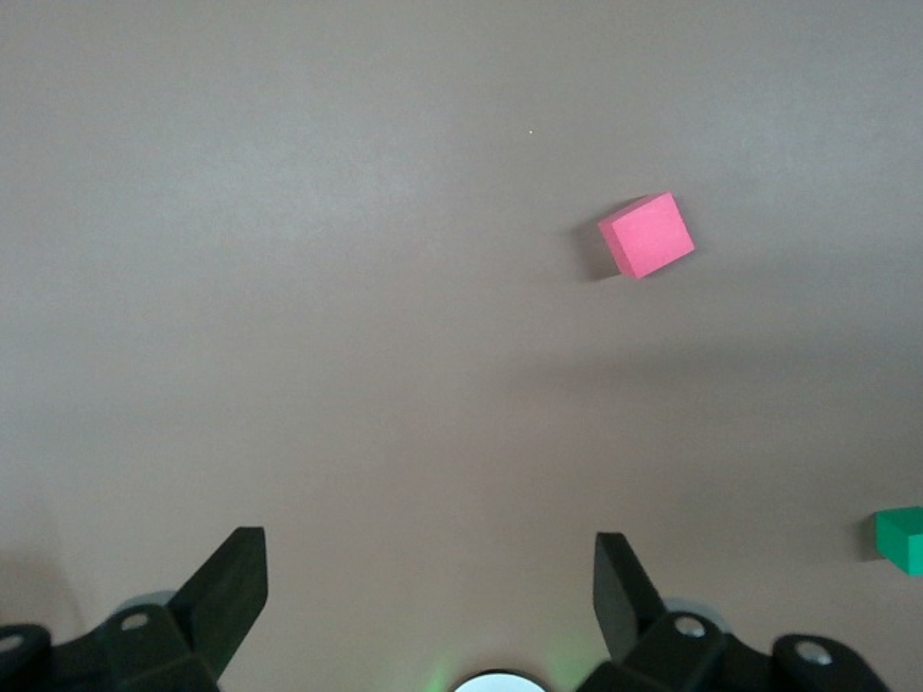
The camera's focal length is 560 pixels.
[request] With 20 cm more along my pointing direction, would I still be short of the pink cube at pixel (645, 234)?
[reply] yes
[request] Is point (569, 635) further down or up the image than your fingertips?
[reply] down
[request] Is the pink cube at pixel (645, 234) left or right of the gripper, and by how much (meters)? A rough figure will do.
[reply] right 0.17 m
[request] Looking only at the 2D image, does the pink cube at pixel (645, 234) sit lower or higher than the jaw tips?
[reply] higher
